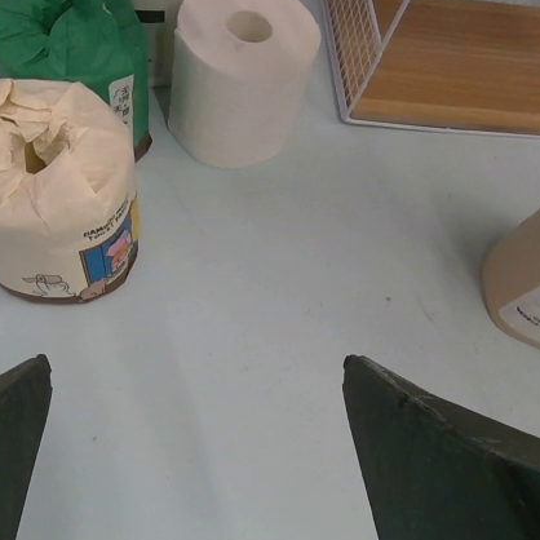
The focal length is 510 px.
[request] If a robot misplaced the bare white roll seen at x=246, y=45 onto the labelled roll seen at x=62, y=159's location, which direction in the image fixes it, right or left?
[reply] Right.
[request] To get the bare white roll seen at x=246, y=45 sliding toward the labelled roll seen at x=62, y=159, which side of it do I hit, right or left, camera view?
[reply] Right.
